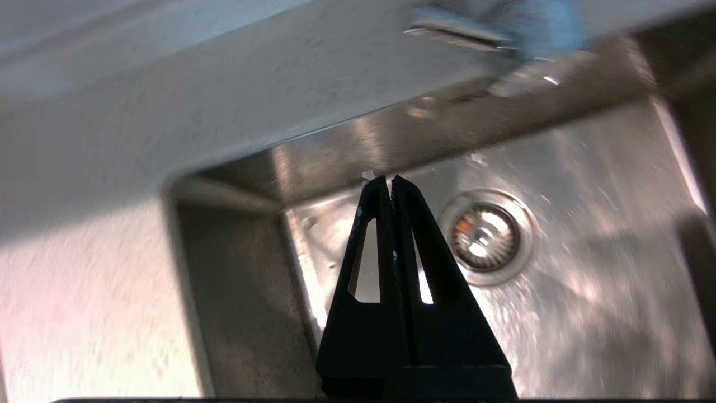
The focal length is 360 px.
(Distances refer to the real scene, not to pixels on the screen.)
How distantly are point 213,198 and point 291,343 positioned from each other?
0.621ft

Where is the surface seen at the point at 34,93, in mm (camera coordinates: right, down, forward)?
(-263, -91, 293)

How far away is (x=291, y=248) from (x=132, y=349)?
0.228 m

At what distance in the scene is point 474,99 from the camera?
1.038 feet

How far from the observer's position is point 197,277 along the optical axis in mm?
297

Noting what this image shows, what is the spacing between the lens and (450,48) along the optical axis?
0.273 m

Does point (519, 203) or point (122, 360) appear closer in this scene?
point (122, 360)

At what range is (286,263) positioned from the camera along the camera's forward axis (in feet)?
1.534

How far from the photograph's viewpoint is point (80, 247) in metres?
0.294

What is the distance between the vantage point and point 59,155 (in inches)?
11.83

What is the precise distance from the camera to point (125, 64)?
291mm

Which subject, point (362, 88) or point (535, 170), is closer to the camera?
point (362, 88)

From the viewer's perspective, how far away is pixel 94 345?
0.287 metres

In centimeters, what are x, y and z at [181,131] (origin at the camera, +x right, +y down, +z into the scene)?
(-14.3, -6.1, 29.3)

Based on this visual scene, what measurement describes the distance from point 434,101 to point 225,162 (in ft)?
0.583

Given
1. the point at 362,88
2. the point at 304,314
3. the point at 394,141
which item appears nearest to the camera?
the point at 362,88

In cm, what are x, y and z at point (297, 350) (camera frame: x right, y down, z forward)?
(-7.1, 16.7, 42.0)

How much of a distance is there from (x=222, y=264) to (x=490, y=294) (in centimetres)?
32.6

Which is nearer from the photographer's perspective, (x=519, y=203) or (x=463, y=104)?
(x=463, y=104)

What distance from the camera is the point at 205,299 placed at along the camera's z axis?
298 millimetres

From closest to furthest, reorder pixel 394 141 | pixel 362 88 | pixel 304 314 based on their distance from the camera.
pixel 362 88
pixel 394 141
pixel 304 314

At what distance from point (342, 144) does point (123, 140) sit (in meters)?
0.182

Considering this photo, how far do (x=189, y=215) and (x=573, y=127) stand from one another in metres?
0.460
